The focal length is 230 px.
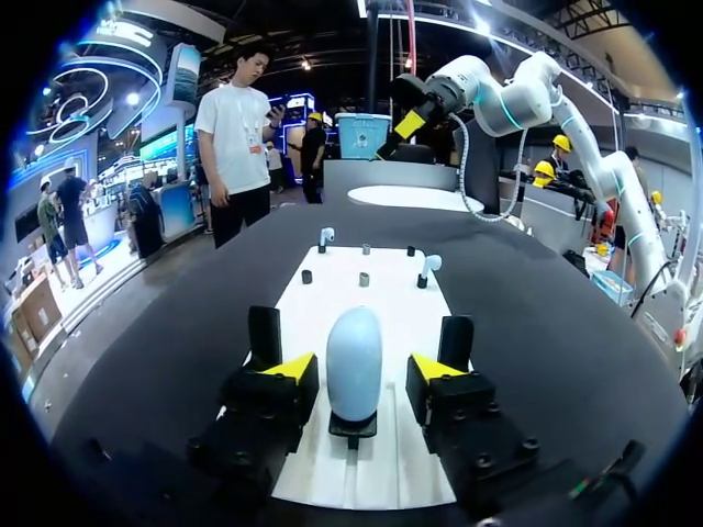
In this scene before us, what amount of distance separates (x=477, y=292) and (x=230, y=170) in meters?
1.128

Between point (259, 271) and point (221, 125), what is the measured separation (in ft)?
3.247

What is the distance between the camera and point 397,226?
45.6 cm

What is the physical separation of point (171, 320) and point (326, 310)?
16.1 cm

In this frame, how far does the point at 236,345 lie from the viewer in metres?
0.153

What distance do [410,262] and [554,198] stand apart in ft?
6.368

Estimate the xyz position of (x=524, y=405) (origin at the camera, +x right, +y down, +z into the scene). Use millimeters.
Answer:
(103, 87, 101)

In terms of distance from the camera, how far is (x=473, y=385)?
68 millimetres

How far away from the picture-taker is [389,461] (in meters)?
0.080

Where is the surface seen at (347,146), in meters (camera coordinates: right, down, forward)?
(-0.090, -0.763, 1.302)

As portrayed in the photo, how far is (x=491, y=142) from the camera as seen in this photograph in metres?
0.747

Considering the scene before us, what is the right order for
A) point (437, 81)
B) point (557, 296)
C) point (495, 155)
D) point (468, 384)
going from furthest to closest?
1. point (495, 155)
2. point (437, 81)
3. point (557, 296)
4. point (468, 384)

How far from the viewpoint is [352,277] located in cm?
24.8

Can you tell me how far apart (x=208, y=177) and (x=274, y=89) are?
5223 millimetres

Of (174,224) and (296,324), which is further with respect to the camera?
(174,224)

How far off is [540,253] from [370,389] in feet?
1.497

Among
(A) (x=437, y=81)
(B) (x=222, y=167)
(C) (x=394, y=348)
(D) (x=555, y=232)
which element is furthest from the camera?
(D) (x=555, y=232)

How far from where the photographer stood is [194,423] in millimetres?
85

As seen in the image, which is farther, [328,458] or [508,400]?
[508,400]

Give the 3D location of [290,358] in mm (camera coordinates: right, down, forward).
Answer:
(-48, 60, 141)

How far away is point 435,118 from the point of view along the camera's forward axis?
286mm

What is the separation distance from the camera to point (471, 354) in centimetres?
15.0
